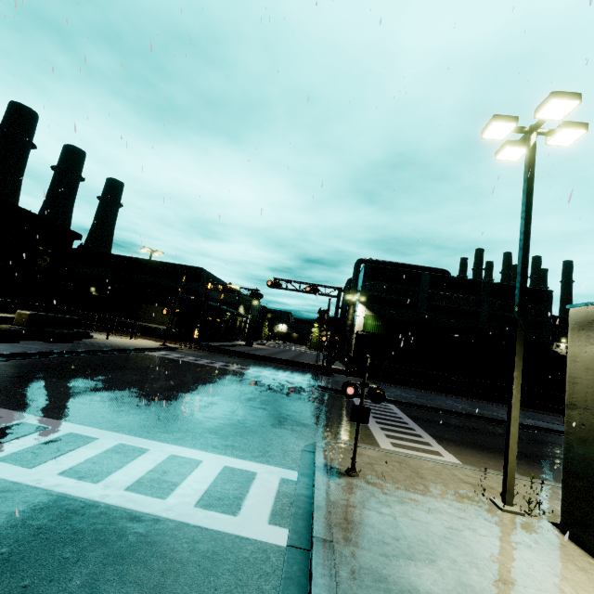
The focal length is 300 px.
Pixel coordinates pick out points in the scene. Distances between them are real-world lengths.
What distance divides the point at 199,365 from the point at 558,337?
6306 centimetres

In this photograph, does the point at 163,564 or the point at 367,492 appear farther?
the point at 367,492

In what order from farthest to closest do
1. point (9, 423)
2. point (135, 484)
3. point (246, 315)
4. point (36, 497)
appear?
point (246, 315) → point (9, 423) → point (135, 484) → point (36, 497)

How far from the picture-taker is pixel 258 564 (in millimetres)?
4410

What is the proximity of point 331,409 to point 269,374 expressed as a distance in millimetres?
10178

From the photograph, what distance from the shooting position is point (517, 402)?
287 inches

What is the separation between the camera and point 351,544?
4.81m

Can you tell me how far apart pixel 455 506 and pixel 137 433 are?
27.1 feet

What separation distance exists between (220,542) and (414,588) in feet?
9.56

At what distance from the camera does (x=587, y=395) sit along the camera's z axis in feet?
20.4

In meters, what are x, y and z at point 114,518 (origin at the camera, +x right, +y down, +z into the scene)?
(-2.99, 3.63, 4.87)

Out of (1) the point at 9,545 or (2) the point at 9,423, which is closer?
(1) the point at 9,545

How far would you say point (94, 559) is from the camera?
4.02m

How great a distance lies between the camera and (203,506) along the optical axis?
5.59 m

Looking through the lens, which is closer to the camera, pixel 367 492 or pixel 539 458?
pixel 367 492

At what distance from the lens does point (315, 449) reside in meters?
9.02

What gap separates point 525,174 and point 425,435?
11.1 metres

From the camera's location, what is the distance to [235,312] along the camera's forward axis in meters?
59.7

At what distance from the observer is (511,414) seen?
23.8ft

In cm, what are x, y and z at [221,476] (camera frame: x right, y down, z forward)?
(-173, 411, 679)

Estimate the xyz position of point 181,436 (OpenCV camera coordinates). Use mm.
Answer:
(-3377, 4082, 8680)

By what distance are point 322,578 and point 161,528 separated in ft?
8.79

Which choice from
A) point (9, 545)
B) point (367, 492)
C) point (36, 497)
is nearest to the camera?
point (9, 545)
